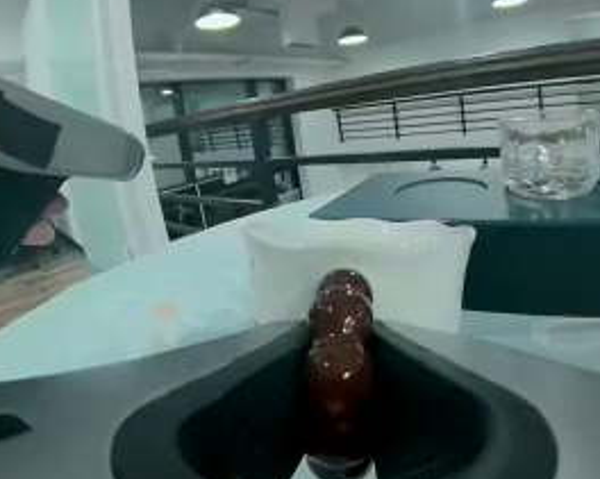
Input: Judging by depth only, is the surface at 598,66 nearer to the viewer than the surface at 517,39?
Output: yes
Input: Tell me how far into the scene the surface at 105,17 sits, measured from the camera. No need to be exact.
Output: About 1.3 meters.
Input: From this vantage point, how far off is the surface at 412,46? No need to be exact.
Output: Approximately 5.3 meters.
